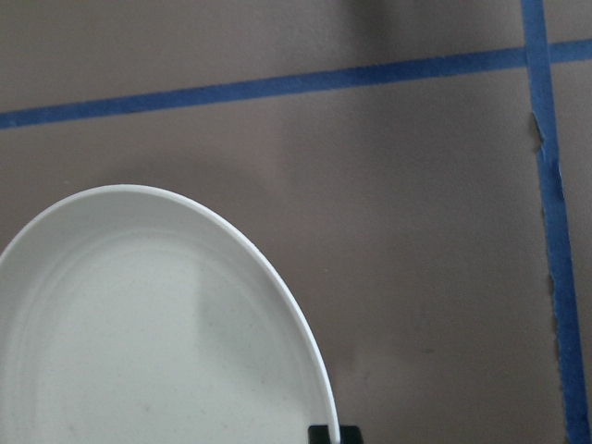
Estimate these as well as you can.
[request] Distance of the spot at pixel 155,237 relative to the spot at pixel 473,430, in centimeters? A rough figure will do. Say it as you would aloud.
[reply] Eighteen centimetres.
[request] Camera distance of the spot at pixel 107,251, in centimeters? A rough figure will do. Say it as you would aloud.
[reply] Twenty-one centimetres.
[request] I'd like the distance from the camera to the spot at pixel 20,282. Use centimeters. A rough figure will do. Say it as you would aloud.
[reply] Twenty-two centimetres.
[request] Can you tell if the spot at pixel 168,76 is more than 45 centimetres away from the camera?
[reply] No.
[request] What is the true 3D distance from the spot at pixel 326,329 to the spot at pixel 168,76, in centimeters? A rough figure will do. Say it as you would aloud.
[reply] Sixteen centimetres.
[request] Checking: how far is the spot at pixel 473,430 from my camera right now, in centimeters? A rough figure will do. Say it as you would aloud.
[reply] Twenty centimetres.
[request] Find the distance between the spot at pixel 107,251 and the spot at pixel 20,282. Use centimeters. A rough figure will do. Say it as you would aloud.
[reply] Five centimetres.
